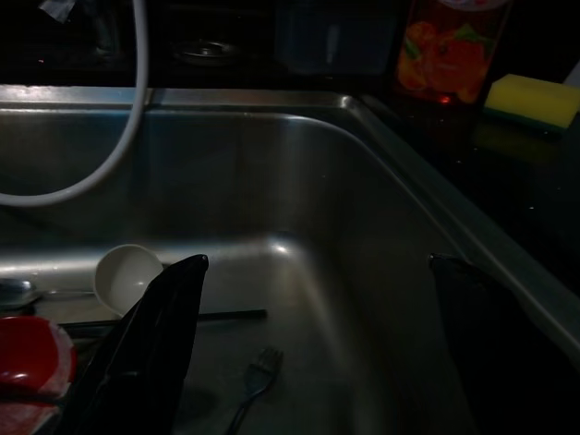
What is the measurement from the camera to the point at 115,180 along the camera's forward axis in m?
0.400

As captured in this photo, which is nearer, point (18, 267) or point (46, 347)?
point (46, 347)

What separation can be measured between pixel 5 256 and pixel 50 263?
4.4 centimetres

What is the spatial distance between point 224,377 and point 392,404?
0.151 metres

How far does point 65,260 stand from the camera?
0.425 metres

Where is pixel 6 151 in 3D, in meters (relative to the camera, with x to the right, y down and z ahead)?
(-0.274, -0.063, 0.359)

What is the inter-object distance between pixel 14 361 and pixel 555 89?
530mm

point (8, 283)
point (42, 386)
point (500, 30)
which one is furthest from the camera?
point (8, 283)

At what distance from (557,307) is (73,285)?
1.430 ft

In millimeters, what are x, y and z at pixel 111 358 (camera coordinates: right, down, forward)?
(-32, 25, 68)

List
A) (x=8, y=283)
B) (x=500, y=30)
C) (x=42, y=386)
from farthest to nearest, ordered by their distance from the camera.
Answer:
(x=8, y=283)
(x=500, y=30)
(x=42, y=386)

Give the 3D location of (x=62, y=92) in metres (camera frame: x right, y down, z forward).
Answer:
(-0.219, -0.120, 0.357)

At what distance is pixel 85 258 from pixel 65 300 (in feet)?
0.170

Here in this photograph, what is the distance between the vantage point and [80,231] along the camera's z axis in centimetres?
42.4

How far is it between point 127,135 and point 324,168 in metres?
0.202

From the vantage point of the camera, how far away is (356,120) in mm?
391

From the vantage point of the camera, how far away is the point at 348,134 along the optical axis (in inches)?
14.77

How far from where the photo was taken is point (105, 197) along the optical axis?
1.339 ft

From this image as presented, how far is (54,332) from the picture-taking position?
1.014ft

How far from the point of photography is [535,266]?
0.660 ft

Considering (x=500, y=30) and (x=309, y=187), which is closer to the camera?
(x=500, y=30)

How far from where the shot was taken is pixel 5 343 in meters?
0.303

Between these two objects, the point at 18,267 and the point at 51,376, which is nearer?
the point at 51,376
